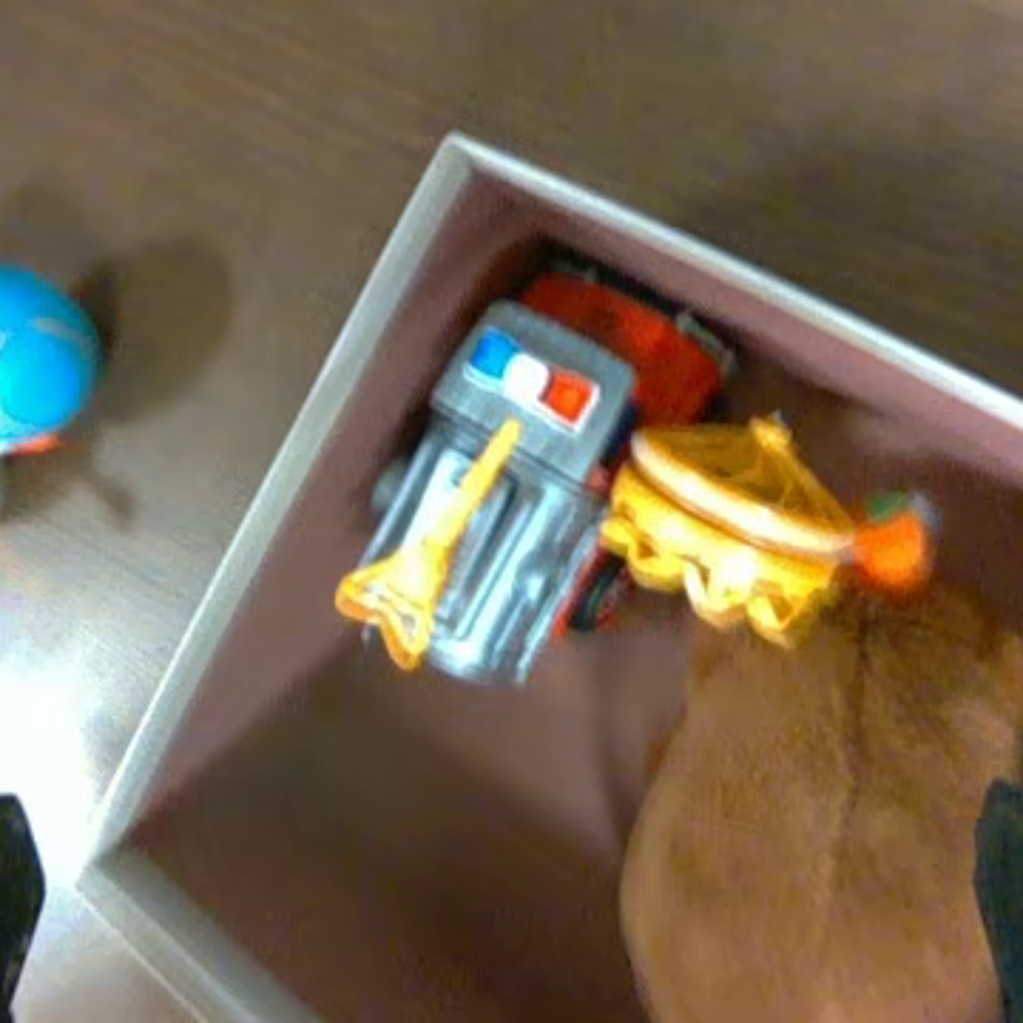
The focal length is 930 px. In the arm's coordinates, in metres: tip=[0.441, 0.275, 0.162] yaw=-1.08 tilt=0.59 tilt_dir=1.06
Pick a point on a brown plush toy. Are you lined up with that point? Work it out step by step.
Brown plush toy: at (802, 919)
Spot straight below the gripper: (692, 671)
Offset right in the image ≈ 0.030 m
Offset up in the image ≈ -0.034 m
Image right, in the arm's axes = (cos(yaw), sin(yaw)) = (cos(-1.08), sin(-1.08)) = (0.471, -0.882)
Image up, in the arm's axes = (-sin(yaw), cos(yaw)) = (0.882, 0.471)
Move = offset right × image right + offset up × image up = 0.030 × (0.471, -0.882) + (-0.034) × (0.882, 0.471) = (-0.016, -0.042) m
New position = tip + move = (0.441, 0.275) + (-0.016, -0.042) = (0.425, 0.233) m
Length of the move = √((-0.016)² + (-0.042)²) = 0.045 m
Lined up (within 0.02 m)? 0.045 ≥ 0.02, so no
